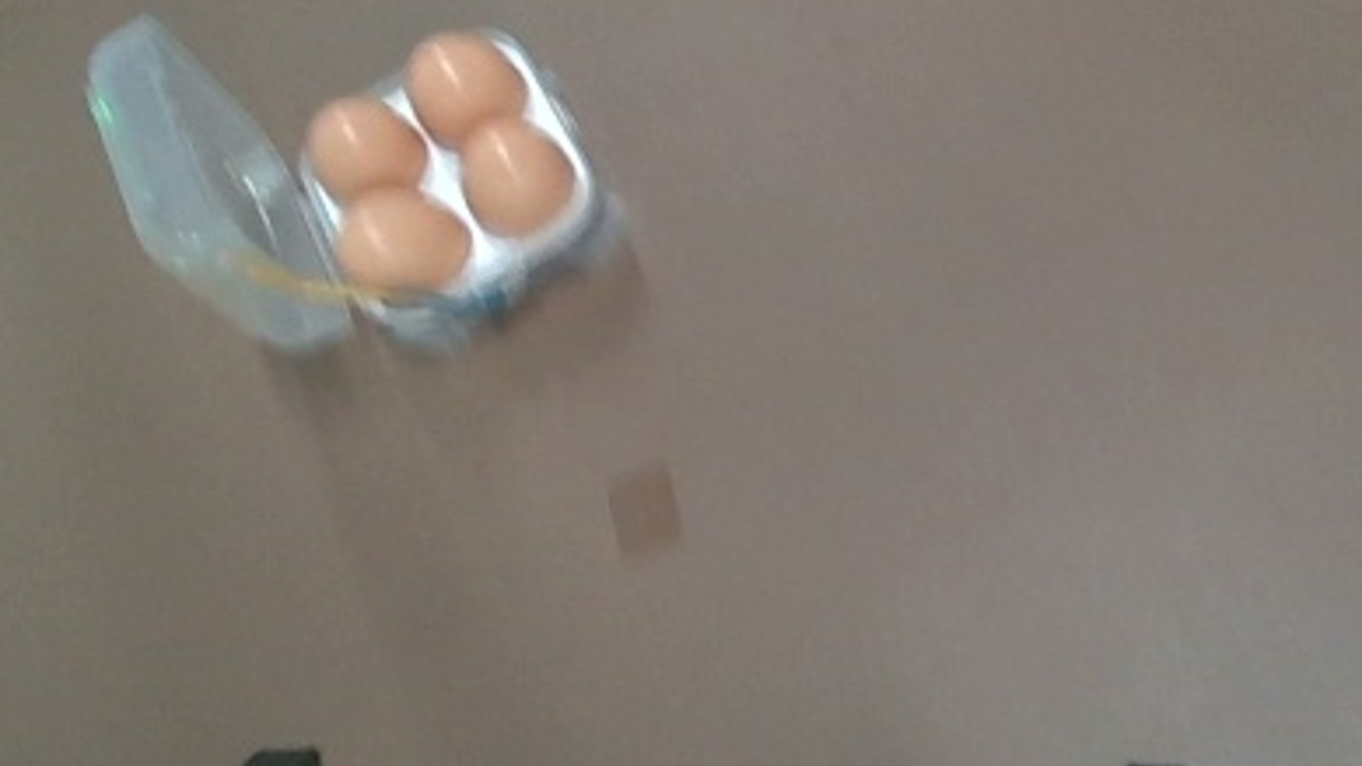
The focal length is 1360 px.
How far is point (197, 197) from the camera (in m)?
0.42
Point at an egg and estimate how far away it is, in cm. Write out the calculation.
Location: (460, 82)
Edge pixels: (413, 108), (506, 58)
Span in the image = √((506 - 413)² + (108 - 58)²) = 106 px
True span ≈ 3.9 cm
Depth = focal length · true span / span in the image = 1360 · 3.9 / 106 = 50.0 cm
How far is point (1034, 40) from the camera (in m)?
0.52
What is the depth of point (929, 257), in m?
0.50
